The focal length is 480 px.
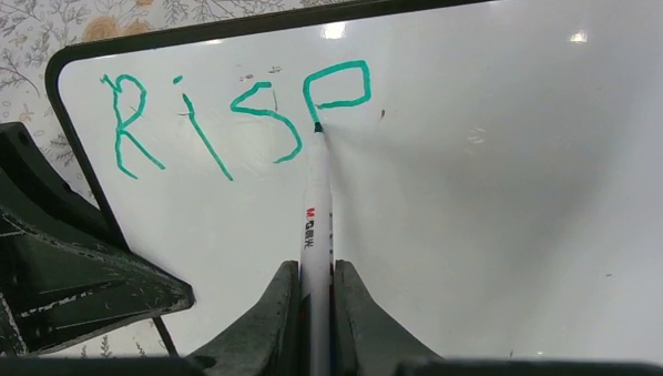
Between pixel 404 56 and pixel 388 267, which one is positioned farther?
pixel 388 267

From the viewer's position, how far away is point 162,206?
0.22 meters

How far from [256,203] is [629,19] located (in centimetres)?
15.0

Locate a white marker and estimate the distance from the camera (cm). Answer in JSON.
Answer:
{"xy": [316, 209], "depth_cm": 15.3}

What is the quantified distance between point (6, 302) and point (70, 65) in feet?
0.35

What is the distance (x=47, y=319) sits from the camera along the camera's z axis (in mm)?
224

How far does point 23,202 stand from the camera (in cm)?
20.9

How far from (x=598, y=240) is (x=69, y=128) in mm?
227

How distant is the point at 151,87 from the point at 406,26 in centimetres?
10.3

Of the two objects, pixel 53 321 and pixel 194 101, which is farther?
pixel 53 321

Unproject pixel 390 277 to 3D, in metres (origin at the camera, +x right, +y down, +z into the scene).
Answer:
(0.027, 0.041, 0.215)

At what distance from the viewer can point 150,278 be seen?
234 mm

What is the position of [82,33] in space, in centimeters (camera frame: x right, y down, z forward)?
(-23.2, -14.3, 44.6)

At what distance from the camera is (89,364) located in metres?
0.04

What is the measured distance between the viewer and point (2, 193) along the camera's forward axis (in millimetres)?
200

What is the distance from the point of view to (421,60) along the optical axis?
170 millimetres

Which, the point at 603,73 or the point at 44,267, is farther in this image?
the point at 44,267

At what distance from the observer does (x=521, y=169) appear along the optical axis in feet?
0.60
